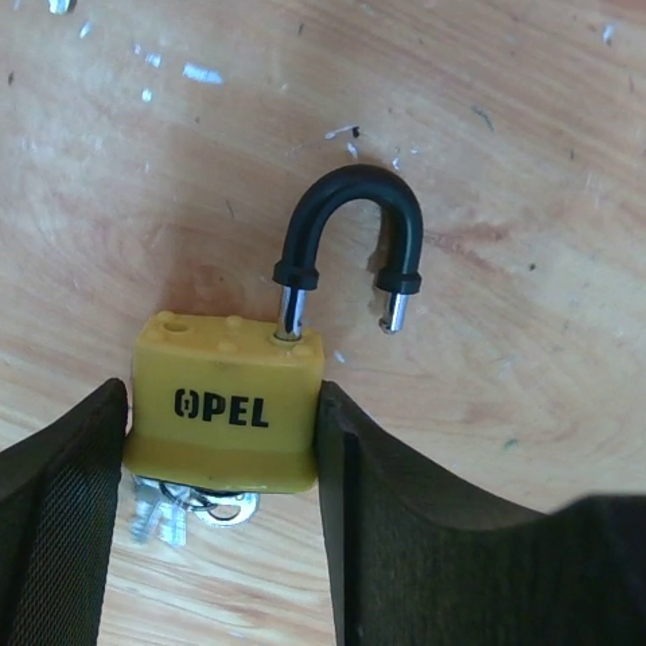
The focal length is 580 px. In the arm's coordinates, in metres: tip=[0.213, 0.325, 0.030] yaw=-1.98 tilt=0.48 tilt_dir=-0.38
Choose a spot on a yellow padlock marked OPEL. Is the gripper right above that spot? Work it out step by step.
Yellow padlock marked OPEL: pixel (224, 411)
Where the gripper would land: (224, 395)
Error right in the picture ≈ 0.001 m
Error up in the picture ≈ 0.005 m (as if seen from straight overhead; perspective puts the point's pixel below the landing spot)
Picture right, in the arm's axes = (cos(yaw), sin(yaw)) = (cos(-1.98), sin(-1.98)) = (-0.398, -0.917)
Picture up, in the arm's axes = (-sin(yaw), cos(yaw)) = (0.917, -0.398)
Move = error right * picture right + error up * picture up = 0.001 * (-0.398, -0.917) + 0.005 * (0.917, -0.398) = (0.004, -0.003) m
Target = tip + move = (0.213, 0.325) + (0.004, -0.003) = (0.217, 0.322) m
Length of the move = sqrt(0.004^2 + (-0.003)^2) = 0.005 m
Lined up (within 0.02 m)? 0.005 < 0.02, so yes
